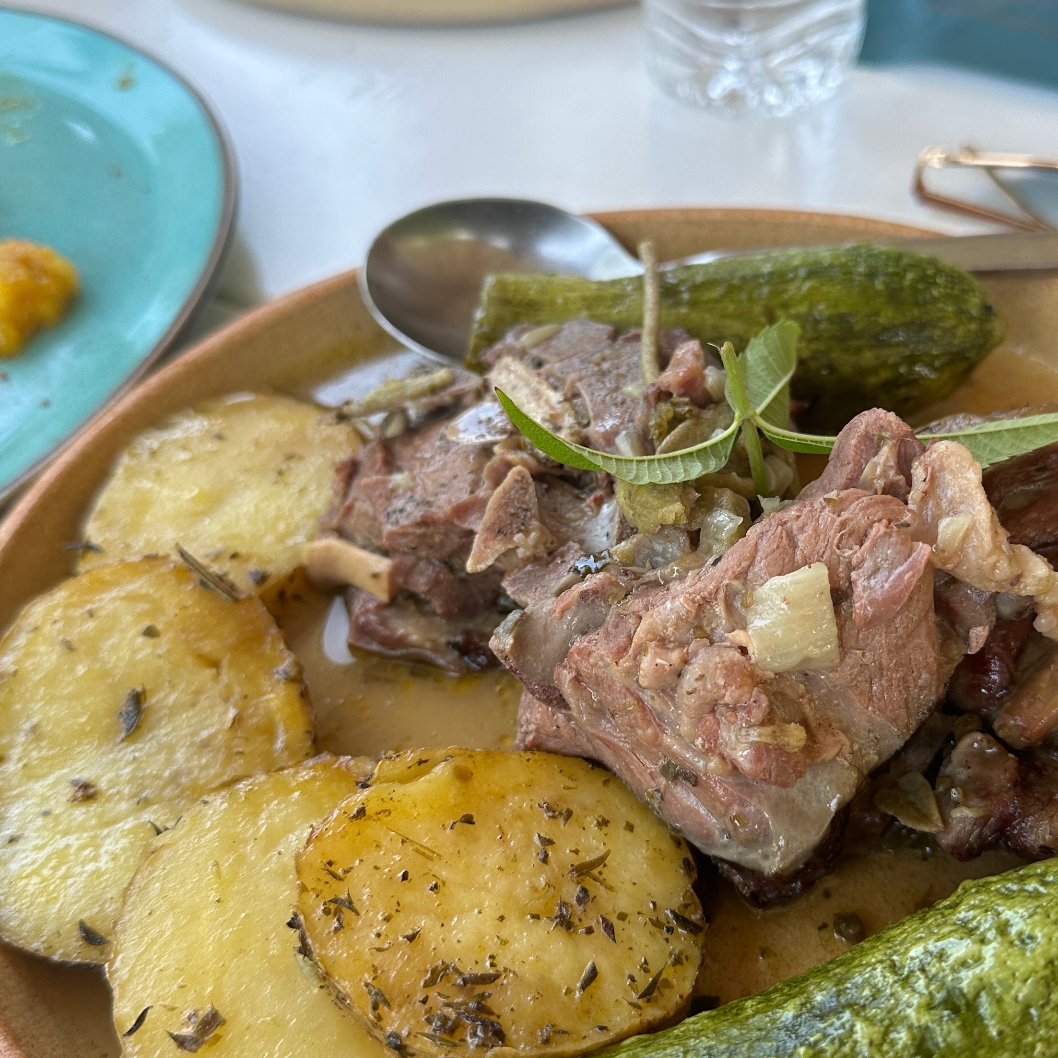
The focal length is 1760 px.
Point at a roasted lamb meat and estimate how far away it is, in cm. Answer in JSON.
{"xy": [781, 652], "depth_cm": 29.3}
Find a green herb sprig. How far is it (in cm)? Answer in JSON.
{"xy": [758, 420], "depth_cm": 32.2}
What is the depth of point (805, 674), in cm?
29.8
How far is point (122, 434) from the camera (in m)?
0.40
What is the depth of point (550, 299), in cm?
39.8
